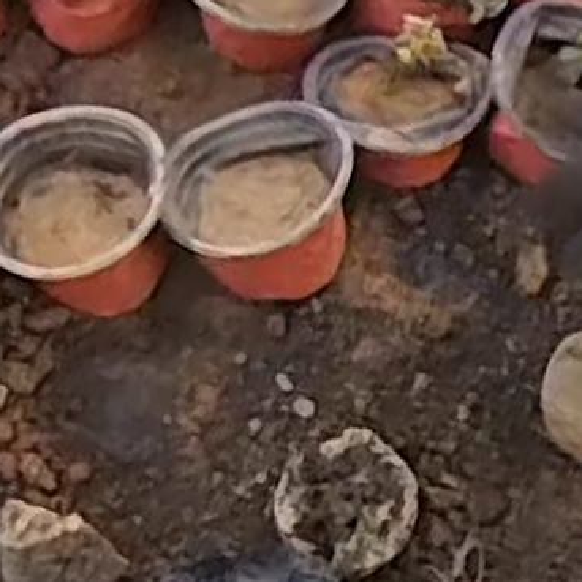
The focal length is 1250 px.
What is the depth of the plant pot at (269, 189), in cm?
66.0
